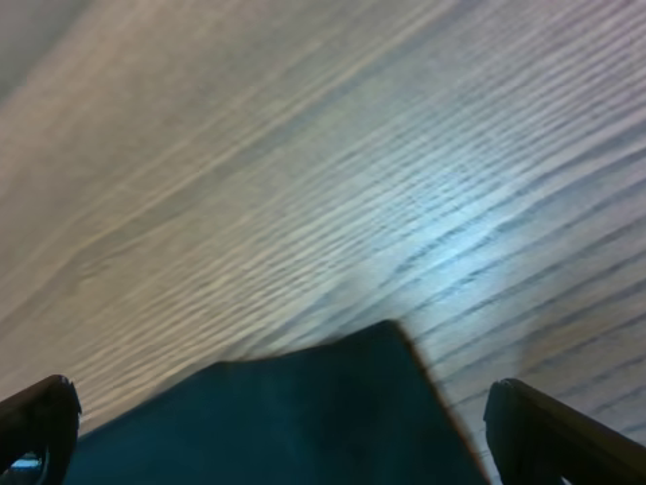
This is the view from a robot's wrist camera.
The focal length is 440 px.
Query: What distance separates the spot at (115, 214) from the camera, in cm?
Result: 26.5cm
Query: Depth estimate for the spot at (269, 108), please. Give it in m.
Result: 0.230m
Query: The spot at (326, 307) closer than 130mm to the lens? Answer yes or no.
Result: no
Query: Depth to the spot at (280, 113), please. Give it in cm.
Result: 22.8cm
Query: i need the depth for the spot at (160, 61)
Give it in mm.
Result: 261mm
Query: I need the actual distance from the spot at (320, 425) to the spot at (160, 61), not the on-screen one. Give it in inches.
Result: 9.0in
